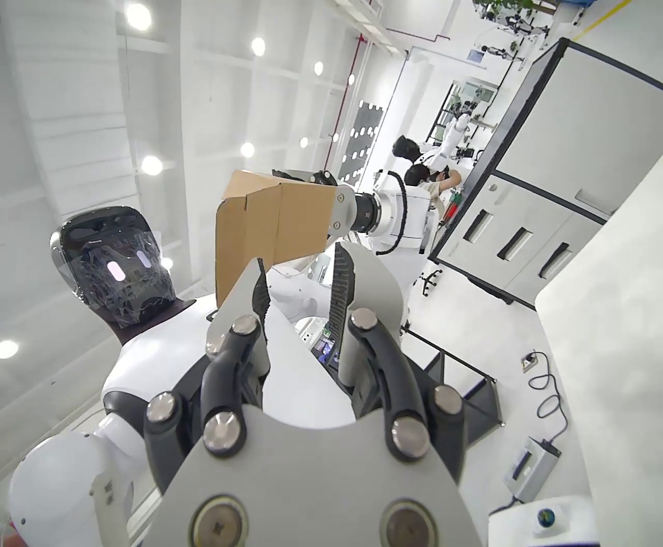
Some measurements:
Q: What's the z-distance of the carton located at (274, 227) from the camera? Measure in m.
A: 0.24 m
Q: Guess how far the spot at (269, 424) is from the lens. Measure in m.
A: 0.06 m
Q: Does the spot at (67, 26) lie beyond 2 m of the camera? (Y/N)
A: Y
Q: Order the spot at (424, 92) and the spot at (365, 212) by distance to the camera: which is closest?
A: The spot at (365, 212)
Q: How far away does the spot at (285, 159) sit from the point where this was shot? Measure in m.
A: 5.99 m
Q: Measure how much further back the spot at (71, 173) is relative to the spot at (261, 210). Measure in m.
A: 3.04 m
